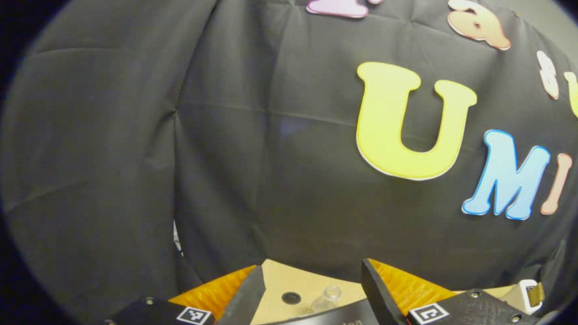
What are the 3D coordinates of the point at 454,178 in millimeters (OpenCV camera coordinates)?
(461, 49, 464)

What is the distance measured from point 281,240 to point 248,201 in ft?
0.59

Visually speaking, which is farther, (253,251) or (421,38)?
(253,251)

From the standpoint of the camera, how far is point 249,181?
638 mm

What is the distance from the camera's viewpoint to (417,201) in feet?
1.65

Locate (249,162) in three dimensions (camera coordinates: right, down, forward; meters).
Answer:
(-0.119, -0.001, 0.623)

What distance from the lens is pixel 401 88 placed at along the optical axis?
487 millimetres

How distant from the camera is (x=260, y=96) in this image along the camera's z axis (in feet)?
1.93

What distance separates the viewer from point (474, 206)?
1.471 ft

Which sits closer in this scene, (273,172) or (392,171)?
(392,171)

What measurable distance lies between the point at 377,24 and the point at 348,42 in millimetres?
129

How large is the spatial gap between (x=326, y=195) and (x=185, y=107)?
551mm

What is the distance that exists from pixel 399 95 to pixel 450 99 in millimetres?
160

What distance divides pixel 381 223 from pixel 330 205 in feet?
0.53

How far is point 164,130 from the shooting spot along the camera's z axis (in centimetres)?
57.7

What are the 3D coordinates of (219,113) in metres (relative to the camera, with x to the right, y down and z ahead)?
(-0.215, -0.169, 0.608)

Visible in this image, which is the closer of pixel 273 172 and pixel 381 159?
pixel 381 159

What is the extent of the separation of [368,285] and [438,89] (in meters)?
0.60

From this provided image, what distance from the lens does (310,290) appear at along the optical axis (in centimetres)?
56.6

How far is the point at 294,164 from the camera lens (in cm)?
59.4

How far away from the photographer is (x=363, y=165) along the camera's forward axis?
1.775 ft
